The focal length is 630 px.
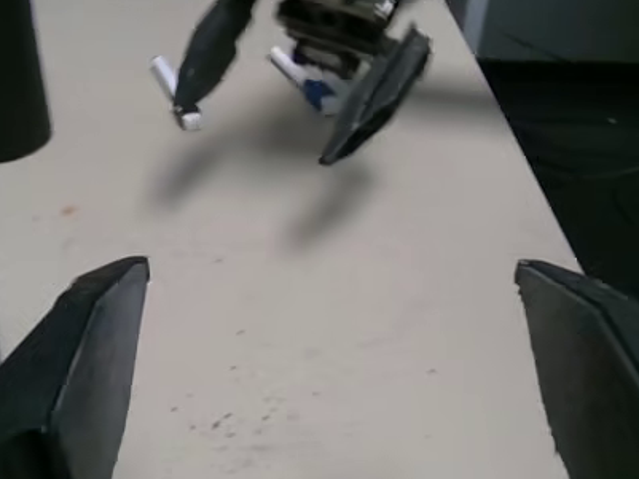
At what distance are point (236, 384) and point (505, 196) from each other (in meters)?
0.178

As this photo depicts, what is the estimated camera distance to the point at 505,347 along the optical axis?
0.245 metres

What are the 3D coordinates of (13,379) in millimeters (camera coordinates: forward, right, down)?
(78, -40, 18)

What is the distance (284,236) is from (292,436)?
0.110 metres

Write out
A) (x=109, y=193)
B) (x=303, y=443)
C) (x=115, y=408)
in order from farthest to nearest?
(x=109, y=193), (x=303, y=443), (x=115, y=408)

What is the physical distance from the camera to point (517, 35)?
210.9 centimetres

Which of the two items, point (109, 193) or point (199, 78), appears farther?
point (109, 193)

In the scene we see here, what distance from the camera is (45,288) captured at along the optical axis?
0.262 meters

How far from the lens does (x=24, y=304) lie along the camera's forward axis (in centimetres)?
25.4

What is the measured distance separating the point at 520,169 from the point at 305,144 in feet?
0.398

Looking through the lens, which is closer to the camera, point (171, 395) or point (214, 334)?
point (171, 395)

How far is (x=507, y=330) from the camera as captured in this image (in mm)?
253

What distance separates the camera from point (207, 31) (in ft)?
0.926

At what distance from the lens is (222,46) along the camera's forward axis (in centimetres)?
28.7

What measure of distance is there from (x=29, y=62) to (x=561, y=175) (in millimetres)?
1602

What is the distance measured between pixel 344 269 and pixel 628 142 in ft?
6.052

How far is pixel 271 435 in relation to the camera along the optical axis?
21.1 centimetres

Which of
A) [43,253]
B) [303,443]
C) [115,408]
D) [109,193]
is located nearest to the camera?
[115,408]

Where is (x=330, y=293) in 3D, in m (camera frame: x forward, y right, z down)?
(0.267, 0.004, 0.023)

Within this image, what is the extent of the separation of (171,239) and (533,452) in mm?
176

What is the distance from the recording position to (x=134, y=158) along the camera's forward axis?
1.148 ft

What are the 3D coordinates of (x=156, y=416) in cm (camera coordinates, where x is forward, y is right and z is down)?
(21.5, -5.6, 6.1)

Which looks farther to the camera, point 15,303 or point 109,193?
point 109,193
